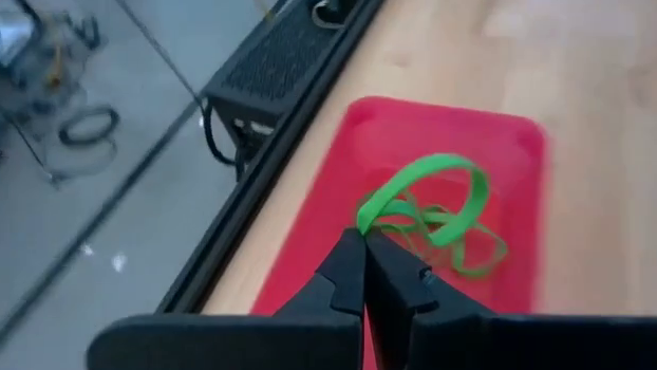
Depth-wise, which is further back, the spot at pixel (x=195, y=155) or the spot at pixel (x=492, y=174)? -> The spot at pixel (x=195, y=155) is further.
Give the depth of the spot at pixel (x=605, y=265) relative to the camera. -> The camera is 213mm from the spot at pixel (x=605, y=265).
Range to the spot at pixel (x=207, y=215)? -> The depth is 1336mm.
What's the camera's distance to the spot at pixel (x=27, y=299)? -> Roughly 1259mm from the viewpoint.
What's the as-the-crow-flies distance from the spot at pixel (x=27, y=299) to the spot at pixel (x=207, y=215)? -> About 710mm.
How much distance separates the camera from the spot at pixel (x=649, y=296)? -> Around 200mm.
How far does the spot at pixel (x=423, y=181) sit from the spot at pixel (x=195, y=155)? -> Estimated: 1439mm.
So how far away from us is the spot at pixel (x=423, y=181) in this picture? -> Approximately 269mm.
